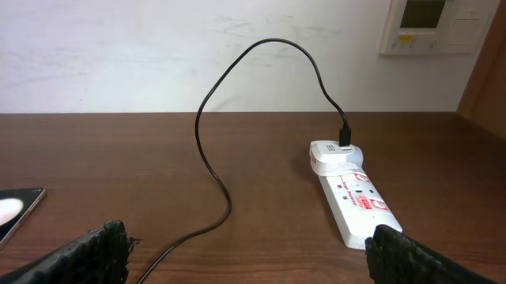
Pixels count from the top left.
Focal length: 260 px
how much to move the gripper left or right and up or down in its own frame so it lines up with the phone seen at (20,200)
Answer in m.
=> left by 0.306 metres, down by 0.140 metres
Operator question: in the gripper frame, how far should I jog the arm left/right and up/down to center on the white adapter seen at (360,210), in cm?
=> right by 12.8 centimetres, down by 12.7 centimetres
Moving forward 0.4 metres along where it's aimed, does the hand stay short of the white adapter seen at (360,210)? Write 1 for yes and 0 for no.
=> 0
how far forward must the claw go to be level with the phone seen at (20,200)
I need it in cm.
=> 19.9 centimetres
